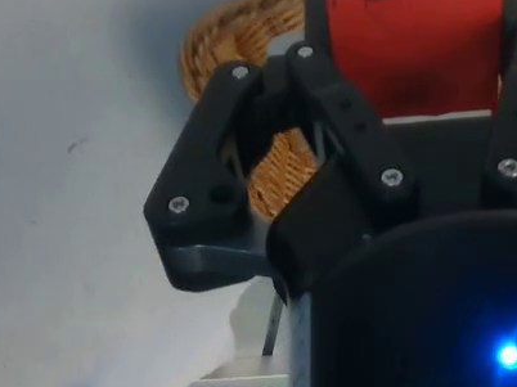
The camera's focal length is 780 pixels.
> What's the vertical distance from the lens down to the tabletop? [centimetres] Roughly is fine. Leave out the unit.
40
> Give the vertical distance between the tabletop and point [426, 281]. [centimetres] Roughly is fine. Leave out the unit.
33
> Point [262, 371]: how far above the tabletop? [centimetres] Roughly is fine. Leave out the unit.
2
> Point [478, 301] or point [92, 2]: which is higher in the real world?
point [478, 301]
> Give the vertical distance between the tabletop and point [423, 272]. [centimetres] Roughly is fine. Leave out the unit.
33
